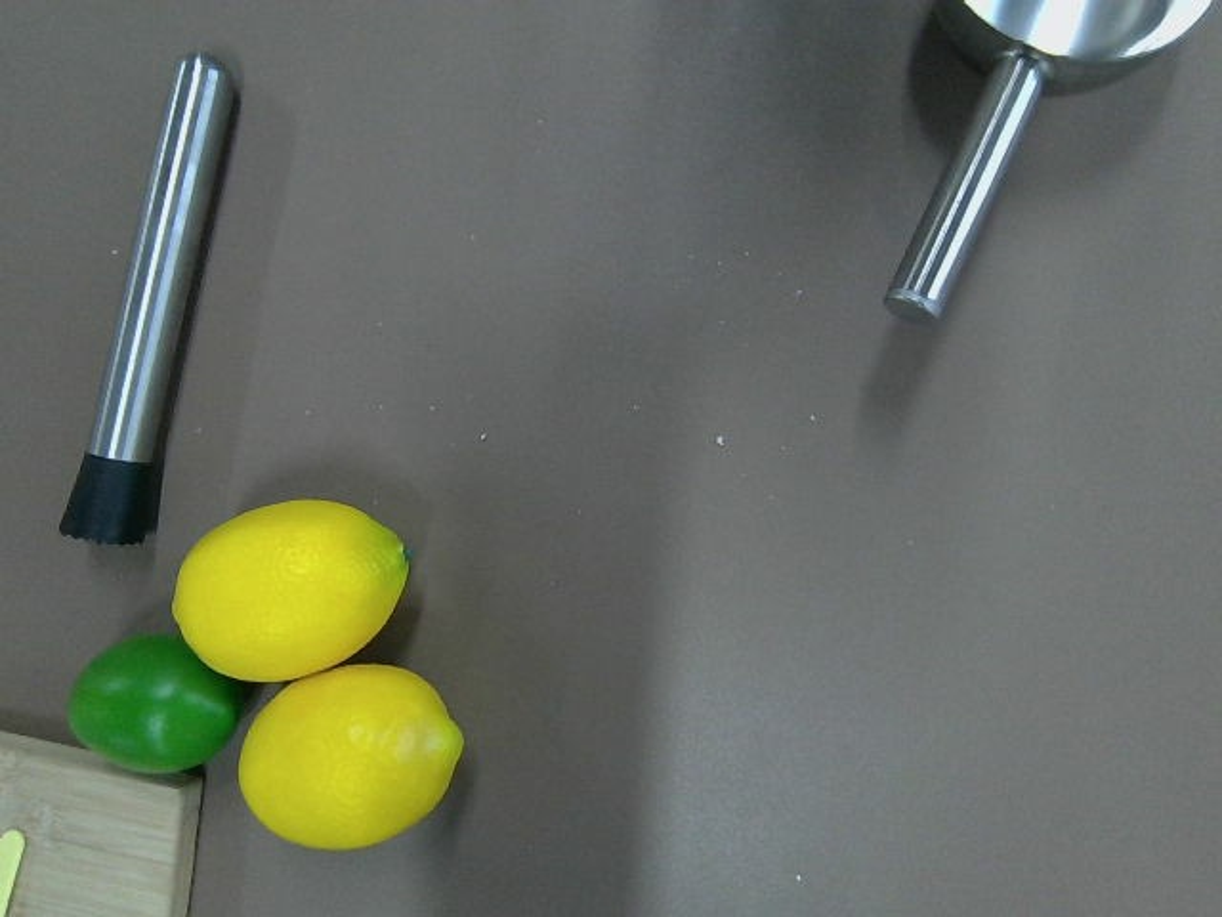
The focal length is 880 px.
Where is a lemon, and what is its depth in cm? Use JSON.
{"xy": [294, 581], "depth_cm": 31.8}
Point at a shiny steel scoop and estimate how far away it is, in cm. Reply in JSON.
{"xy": [1037, 46], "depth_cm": 28.8}
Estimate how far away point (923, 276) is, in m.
0.287
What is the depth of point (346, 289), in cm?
37.3
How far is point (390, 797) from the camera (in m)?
0.312
